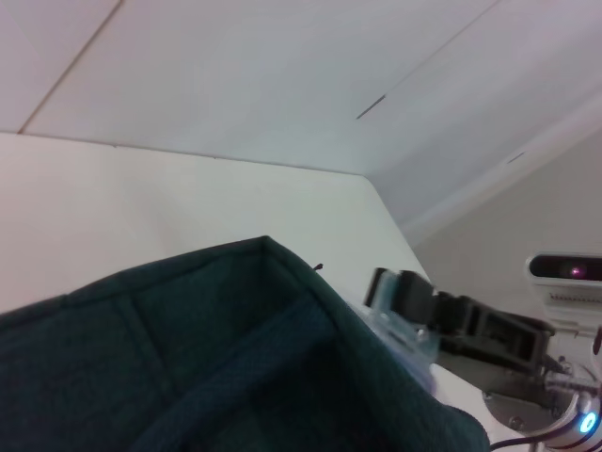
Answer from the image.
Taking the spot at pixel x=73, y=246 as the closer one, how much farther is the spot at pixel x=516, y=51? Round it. by 12 inches
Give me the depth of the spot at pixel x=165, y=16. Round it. It's roughly 15 inches from the lens.
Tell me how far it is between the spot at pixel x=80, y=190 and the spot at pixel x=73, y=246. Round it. Estimated: 2 inches.
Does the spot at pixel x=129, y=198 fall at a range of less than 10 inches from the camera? No
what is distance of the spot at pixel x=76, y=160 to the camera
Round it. 18 inches or so.
